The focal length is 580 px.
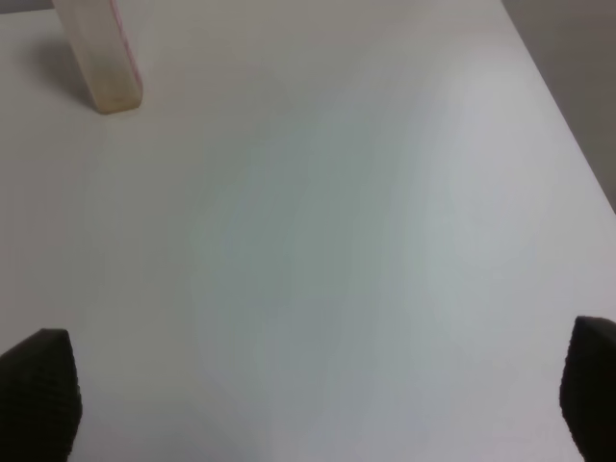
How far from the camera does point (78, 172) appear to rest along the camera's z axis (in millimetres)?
453

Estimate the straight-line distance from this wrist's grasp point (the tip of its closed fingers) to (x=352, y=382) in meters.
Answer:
0.241

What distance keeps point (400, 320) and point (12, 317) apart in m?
0.247

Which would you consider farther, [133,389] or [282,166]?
[282,166]

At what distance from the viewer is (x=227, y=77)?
534 mm

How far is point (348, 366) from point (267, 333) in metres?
0.055

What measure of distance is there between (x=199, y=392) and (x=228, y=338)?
3.8cm

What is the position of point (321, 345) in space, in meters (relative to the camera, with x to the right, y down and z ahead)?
(0.007, 0.071, 0.367)

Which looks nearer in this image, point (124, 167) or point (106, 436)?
point (106, 436)

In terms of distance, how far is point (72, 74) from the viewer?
52.9 centimetres

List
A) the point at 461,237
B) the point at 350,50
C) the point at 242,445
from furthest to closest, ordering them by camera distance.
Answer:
the point at 350,50 > the point at 461,237 > the point at 242,445

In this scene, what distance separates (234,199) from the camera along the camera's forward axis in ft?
1.448

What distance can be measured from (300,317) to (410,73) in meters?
0.280

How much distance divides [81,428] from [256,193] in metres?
0.200

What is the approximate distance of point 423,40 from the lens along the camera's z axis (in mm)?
579

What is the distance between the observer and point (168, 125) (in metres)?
0.491

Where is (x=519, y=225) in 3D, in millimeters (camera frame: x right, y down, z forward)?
(154, -5, 434)

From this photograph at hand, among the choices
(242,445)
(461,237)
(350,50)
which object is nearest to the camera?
(242,445)

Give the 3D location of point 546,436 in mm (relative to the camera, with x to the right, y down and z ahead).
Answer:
(134, 116, 336)

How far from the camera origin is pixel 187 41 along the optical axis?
1.856ft

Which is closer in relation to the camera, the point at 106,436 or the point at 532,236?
the point at 106,436

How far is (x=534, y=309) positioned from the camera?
0.389m

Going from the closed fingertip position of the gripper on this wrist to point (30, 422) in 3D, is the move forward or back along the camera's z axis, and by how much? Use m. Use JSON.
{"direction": "back", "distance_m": 0.021}

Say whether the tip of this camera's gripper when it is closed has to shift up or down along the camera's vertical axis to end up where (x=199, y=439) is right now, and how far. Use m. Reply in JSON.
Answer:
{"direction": "down", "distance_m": 0.086}

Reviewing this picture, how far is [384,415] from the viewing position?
34.1cm

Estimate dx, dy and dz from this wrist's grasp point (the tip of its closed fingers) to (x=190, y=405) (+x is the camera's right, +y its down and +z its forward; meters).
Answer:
(-0.072, 0.071, 0.221)

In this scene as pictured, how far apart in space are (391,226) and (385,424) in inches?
5.82
